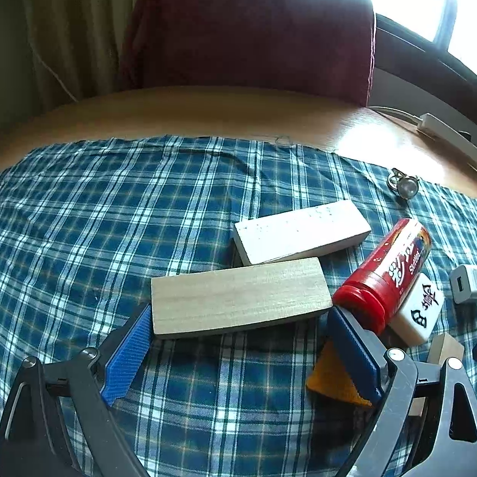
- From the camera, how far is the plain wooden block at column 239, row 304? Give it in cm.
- 10.6 centimeters
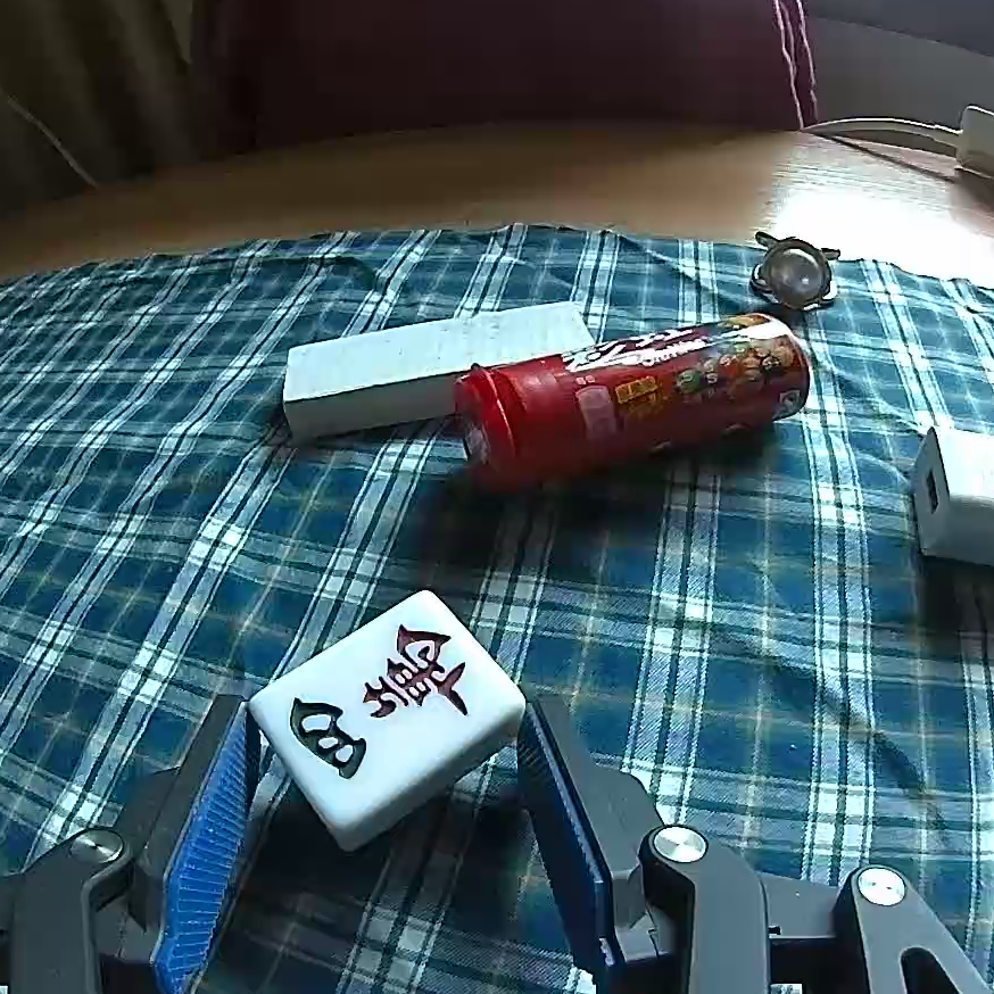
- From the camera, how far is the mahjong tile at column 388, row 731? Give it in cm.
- 10.9 centimeters
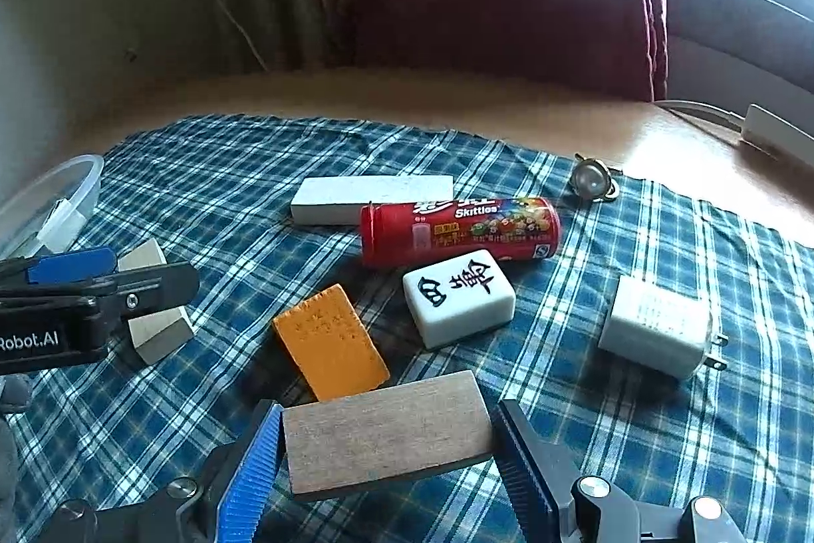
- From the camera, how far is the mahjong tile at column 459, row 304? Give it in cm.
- 15.5 centimeters
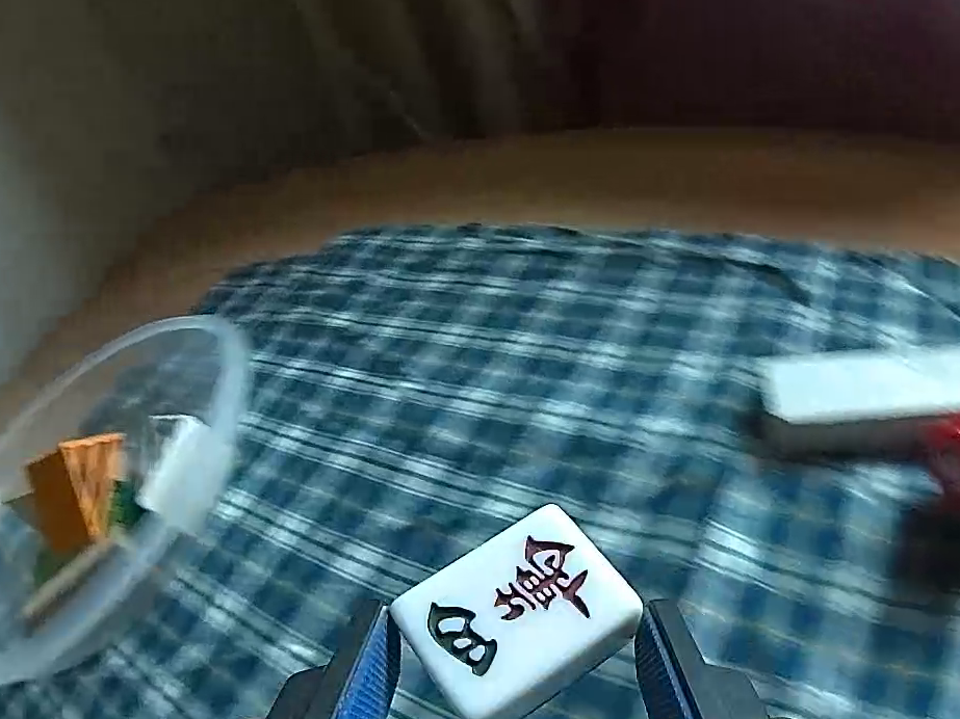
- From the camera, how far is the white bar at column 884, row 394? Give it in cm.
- 18.2 centimeters
